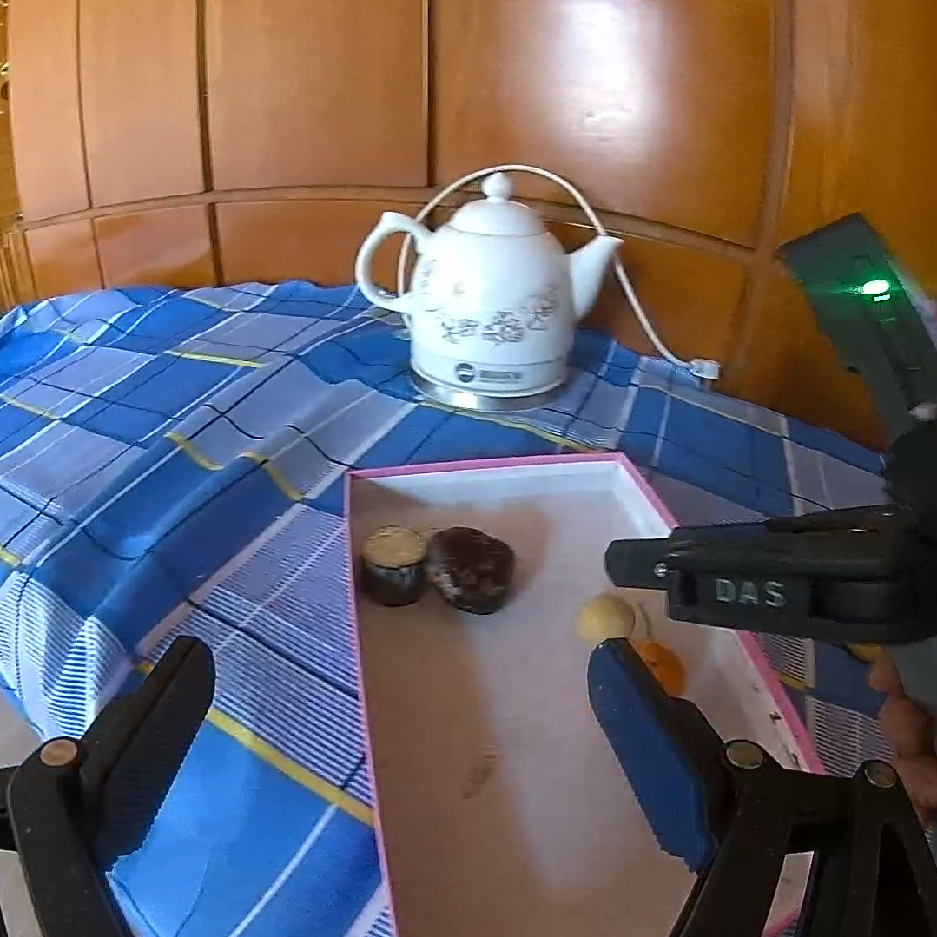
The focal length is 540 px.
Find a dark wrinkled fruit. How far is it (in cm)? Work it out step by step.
Position in the image: (469, 564)
Opposite edges: (426, 552), (509, 586)
Size in the image = √((509 - 426)² + (586 - 552)²) = 90 px
Real size ≈ 4.6 cm
Distance = focal length × real size / size in the image = 540 × 4.6 / 90 = 27.6 cm
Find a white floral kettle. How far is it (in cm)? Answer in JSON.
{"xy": [492, 305], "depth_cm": 40.0}
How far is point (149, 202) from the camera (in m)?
0.769
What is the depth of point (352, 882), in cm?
17.0
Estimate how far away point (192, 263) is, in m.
0.805
